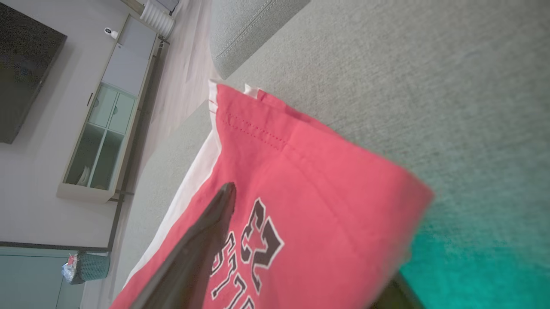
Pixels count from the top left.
### Depth-wise, the spot at (83, 234) or the spot at (219, 220): which comes first?
The spot at (219, 220).

### How much is the distance from the spot at (219, 220) to the spot at (98, 105)?
2.38 m.

### Say which is nearer to the lens: the spot at (49, 131) or the spot at (136, 23).
The spot at (49, 131).

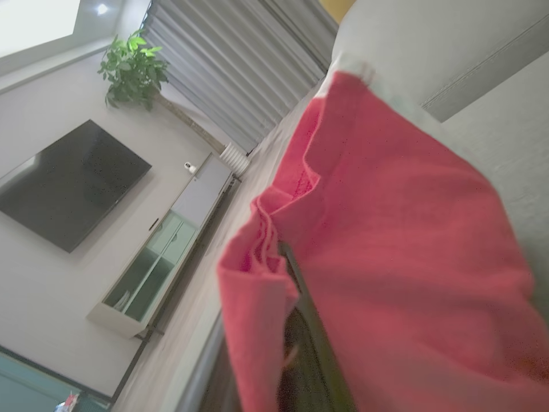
### Depth-wise, the spot at (216, 127) or the spot at (67, 324): which comes first?
The spot at (67, 324).

### How much is the distance from the spot at (151, 289) to the spot at (216, 127)?
2.69 m.

### Say which is nearer to the lens: the spot at (71, 169) or the spot at (285, 43).
The spot at (71, 169).

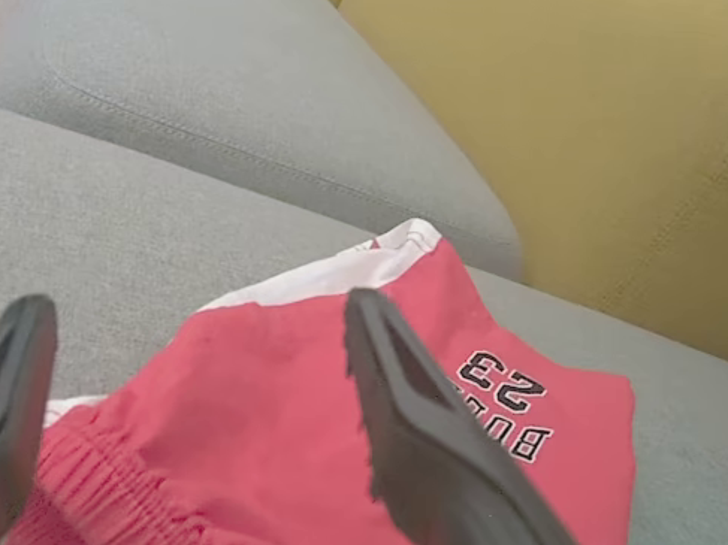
### Depth-wise, the spot at (664, 126) or the spot at (29, 124): which comes first?
The spot at (29, 124).

### How much is the distance from the spot at (552, 208) to the spot at (121, 154)?
0.55 m.

### Say which is nearer to the lens: the spot at (580, 314) or the spot at (329, 73).
The spot at (580, 314).

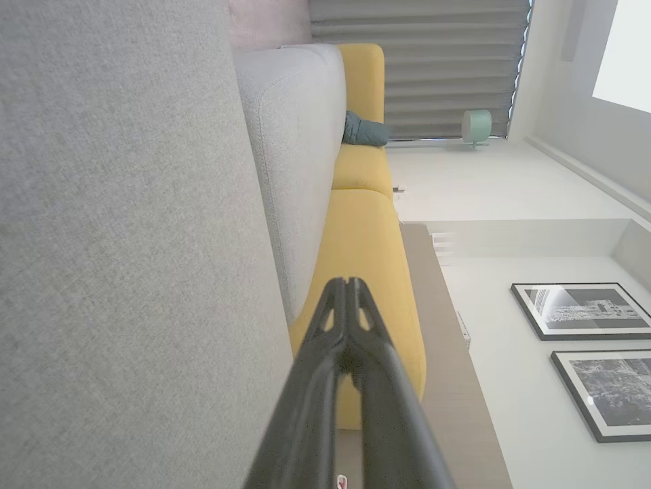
### Depth-wise, the spot at (270, 92) or the spot at (602, 284): which comes first?
The spot at (270, 92).

### How much is the distance from the spot at (578, 19) to the spot at (270, 92)?
3.58 m.

### Say which is nearer to the lens: the spot at (567, 255) or the spot at (515, 356).
The spot at (515, 356).

